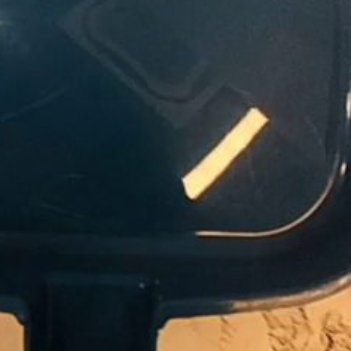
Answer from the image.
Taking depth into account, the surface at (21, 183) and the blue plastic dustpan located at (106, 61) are 3.1 cm apart.
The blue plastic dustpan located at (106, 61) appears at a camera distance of 10.4 cm.
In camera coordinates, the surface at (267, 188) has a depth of 10.5 cm.
